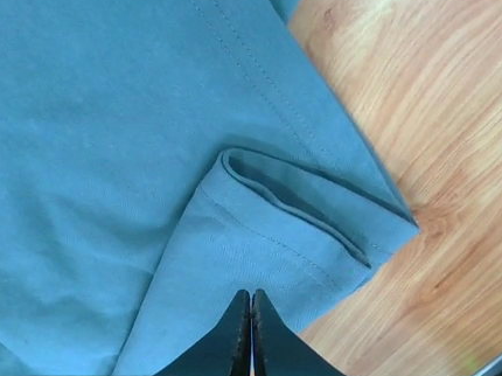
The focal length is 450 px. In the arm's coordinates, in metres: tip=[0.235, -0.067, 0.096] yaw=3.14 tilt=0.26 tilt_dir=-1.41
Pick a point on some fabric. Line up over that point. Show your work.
Fabric: pixel (134, 153)
Where the gripper would land: (258, 211)
Error right in the picture ≈ -0.057 m
Error up in the picture ≈ 0.017 m
Picture right, in the arm's axes = (cos(yaw), sin(yaw)) = (cos(3.14), sin(3.14)) = (-1.000, 0.002)
Picture up, in the arm's axes = (-sin(yaw), cos(yaw)) = (-0.002, -1.000)
Move = error right × picture right + error up × picture up = -0.057 × (-1.000, 0.002) + 0.017 × (-0.002, -1.000) = (0.057, -0.017) m
Target = tip + move = (0.235, -0.067) + (0.057, -0.017) = (0.292, -0.084) m
Distance to move = √(0.057² + (-0.017)²) = 0.059 m
Lined up before moving (within 0.02 m)? 0.059 ≥ 0.02, so no
